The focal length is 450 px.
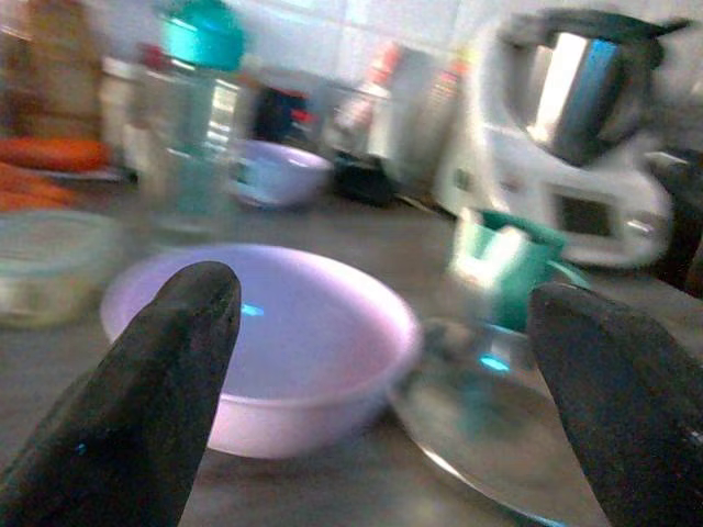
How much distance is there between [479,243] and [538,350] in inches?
9.08

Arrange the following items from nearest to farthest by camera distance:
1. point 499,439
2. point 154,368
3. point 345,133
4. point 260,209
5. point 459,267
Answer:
1. point 154,368
2. point 499,439
3. point 459,267
4. point 260,209
5. point 345,133

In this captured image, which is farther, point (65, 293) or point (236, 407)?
point (65, 293)

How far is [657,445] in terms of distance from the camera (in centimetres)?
6.3

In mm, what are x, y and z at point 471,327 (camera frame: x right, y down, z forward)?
(77, 43, 300)

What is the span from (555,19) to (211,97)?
483 mm

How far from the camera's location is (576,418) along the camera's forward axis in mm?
82

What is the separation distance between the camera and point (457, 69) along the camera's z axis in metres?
0.70

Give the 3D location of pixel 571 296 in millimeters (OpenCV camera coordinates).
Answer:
(43, 7, 88)

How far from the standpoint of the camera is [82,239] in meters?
0.27

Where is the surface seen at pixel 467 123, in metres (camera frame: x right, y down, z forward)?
(0.153, -0.193, 0.614)

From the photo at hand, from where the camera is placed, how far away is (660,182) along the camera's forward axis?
24.85 inches

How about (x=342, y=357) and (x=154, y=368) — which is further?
(x=342, y=357)

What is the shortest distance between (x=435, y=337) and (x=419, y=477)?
96 mm

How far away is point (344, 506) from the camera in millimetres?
192

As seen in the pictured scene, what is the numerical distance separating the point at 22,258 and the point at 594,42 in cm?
63.0

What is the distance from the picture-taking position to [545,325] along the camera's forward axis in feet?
0.31

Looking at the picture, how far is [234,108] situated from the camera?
355mm

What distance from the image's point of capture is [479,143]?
57.6 cm

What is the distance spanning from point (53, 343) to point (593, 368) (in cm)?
27.1

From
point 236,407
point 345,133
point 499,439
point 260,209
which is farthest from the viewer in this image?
point 345,133

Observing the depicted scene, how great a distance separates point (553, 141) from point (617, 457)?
594 millimetres
